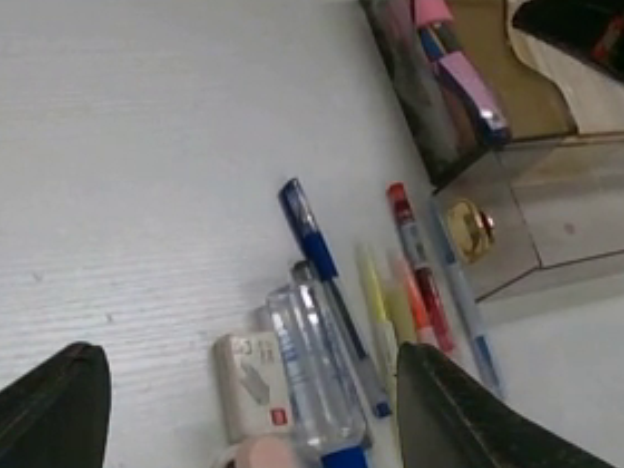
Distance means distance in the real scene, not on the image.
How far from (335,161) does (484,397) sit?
1.420ft

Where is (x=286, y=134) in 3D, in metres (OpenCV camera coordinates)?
(-0.016, -0.060, 0.533)

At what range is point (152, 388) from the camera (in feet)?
1.40

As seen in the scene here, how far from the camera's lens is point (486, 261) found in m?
0.52

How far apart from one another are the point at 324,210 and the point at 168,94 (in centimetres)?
11.3

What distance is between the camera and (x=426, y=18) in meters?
0.57

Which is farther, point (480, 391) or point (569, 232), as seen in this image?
point (569, 232)

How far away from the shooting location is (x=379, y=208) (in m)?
0.54

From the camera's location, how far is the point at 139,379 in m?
0.42

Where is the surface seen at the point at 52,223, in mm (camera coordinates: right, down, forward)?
(-132, -5, 438)

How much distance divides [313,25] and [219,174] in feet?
0.48

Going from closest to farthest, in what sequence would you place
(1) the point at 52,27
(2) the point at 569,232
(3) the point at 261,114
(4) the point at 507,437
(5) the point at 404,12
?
(4) the point at 507,437
(1) the point at 52,27
(3) the point at 261,114
(5) the point at 404,12
(2) the point at 569,232

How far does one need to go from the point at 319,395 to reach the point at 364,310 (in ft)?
0.21

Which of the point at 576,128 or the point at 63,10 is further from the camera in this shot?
the point at 576,128

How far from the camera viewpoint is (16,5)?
485 millimetres

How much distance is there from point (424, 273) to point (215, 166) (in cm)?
14.2

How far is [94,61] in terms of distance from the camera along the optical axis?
0.49 meters

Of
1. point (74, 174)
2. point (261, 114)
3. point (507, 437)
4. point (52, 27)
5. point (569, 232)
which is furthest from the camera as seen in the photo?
point (569, 232)

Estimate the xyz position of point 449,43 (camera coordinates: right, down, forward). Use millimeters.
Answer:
(87, -122, 567)

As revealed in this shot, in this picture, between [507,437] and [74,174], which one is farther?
[74,174]

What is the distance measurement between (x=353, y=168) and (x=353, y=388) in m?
0.14

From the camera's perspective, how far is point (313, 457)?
0.45 m

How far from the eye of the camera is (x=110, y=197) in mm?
460
